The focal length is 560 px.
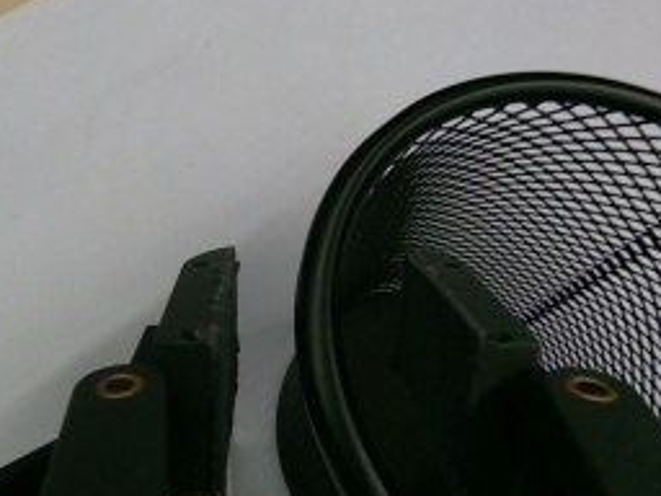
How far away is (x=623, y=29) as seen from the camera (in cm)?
26.8

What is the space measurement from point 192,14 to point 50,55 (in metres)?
0.063

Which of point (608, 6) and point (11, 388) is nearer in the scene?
point (11, 388)

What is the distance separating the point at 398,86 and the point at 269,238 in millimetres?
89

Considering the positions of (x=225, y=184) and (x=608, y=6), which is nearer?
(x=225, y=184)

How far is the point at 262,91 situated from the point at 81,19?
0.087m

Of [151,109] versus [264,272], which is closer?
[264,272]

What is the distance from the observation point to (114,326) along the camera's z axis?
17.4 cm

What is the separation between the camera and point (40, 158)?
197 millimetres

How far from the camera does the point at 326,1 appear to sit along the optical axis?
253mm

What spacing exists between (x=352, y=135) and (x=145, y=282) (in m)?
0.097

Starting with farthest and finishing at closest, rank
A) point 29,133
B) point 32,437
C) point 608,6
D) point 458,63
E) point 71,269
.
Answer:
point 608,6 > point 458,63 > point 29,133 > point 71,269 > point 32,437

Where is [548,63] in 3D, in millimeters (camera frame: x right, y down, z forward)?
(93, -80, 253)

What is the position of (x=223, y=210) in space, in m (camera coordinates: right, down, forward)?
(-0.039, -0.013, 0.198)

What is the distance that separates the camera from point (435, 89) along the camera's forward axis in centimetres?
23.7

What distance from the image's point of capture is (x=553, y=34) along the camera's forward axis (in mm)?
261

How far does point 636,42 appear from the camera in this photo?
10.44 inches

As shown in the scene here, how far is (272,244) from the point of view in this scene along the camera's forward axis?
0.639 ft

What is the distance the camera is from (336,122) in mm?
222

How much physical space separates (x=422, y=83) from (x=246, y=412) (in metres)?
0.151

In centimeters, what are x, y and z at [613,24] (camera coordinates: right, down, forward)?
(12.7, -10.1, 26.9)

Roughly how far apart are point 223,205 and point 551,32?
17.0cm

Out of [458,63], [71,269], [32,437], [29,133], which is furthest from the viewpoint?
[458,63]
